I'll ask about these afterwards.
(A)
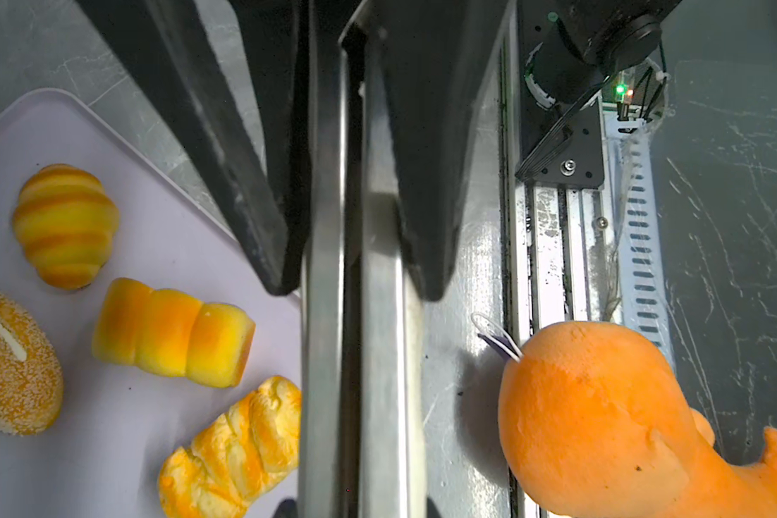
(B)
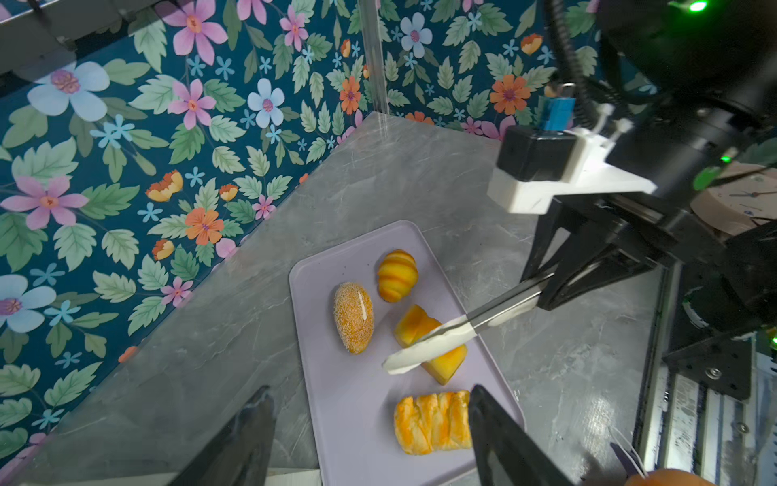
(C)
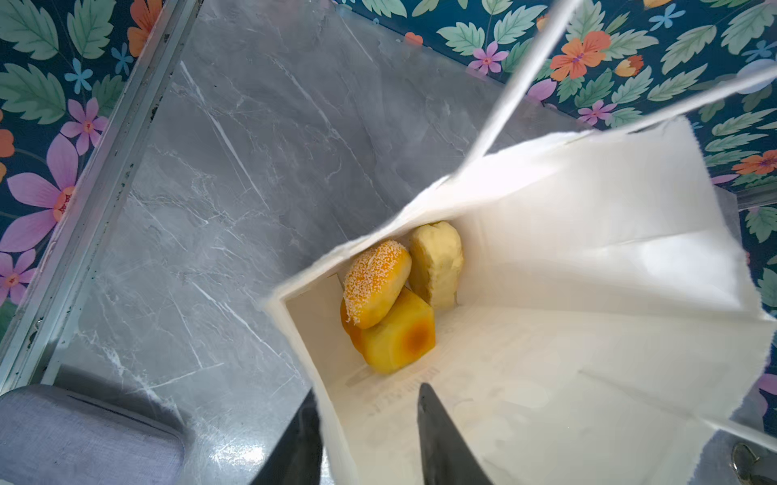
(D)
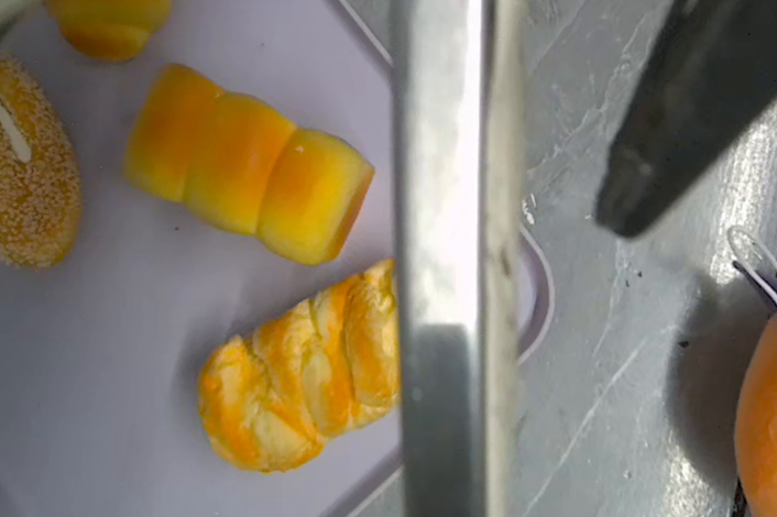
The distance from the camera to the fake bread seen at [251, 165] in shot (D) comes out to 29.3 centimeters.
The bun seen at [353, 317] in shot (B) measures 6.0 centimeters across.
